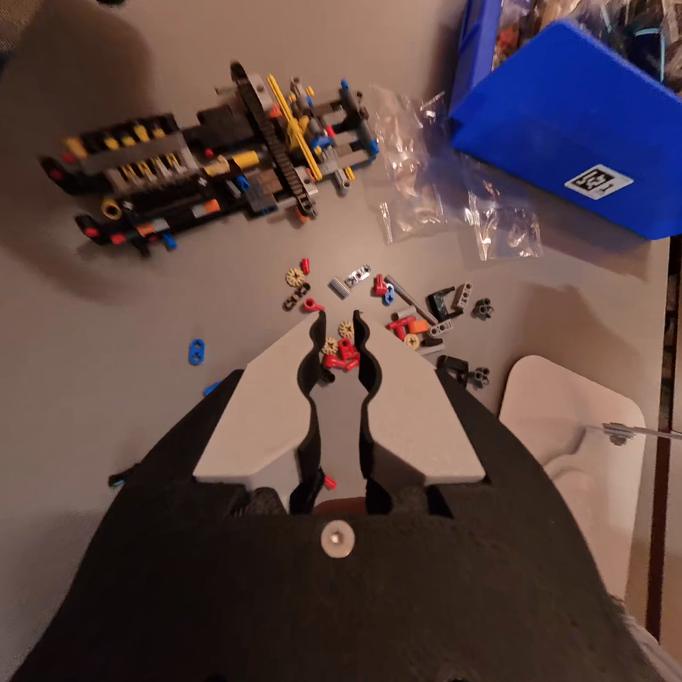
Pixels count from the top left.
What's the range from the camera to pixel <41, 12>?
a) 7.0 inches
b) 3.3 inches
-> a) 7.0 inches
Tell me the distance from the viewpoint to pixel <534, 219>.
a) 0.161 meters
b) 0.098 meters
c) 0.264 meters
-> c) 0.264 meters
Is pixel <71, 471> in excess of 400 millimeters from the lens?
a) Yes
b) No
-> b) No
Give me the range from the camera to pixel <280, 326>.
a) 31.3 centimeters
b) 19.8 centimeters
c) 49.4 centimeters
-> b) 19.8 centimeters
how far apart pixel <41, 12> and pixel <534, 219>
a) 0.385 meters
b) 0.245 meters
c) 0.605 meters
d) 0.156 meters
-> a) 0.385 meters
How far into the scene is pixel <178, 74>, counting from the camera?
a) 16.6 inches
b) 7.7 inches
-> b) 7.7 inches
